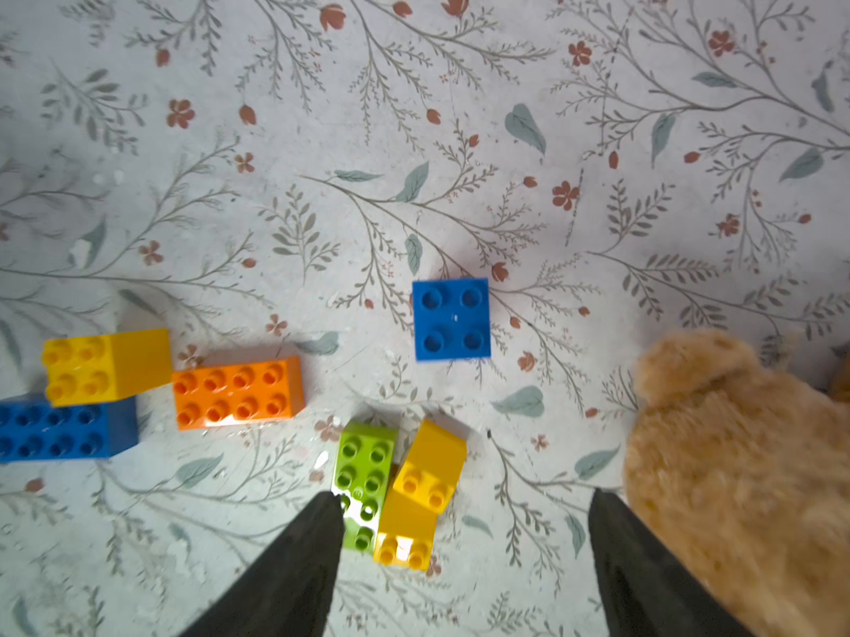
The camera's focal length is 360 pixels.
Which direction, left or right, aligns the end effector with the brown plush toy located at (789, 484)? Right.
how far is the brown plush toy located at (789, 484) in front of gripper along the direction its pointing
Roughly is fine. ~39 mm.
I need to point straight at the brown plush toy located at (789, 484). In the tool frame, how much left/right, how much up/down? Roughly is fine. 130 mm right, then 35 mm down.
